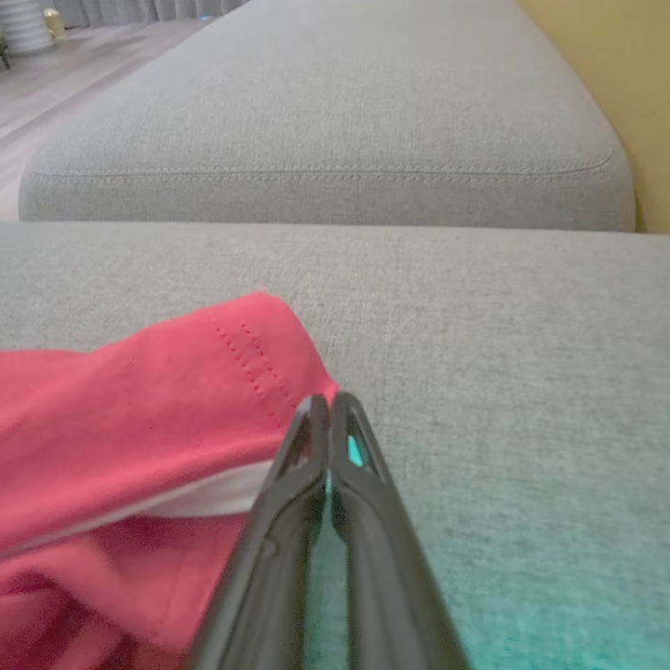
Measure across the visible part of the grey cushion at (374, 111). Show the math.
Actual size: about 46.8 cm
Opposite edges: (89, 106), (602, 116)
Size in the image = sqrt((602 - 89)^2 + (116 - 106)^2) = 513 px
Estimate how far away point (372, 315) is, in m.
0.152
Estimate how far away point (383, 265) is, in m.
0.180
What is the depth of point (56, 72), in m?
2.171
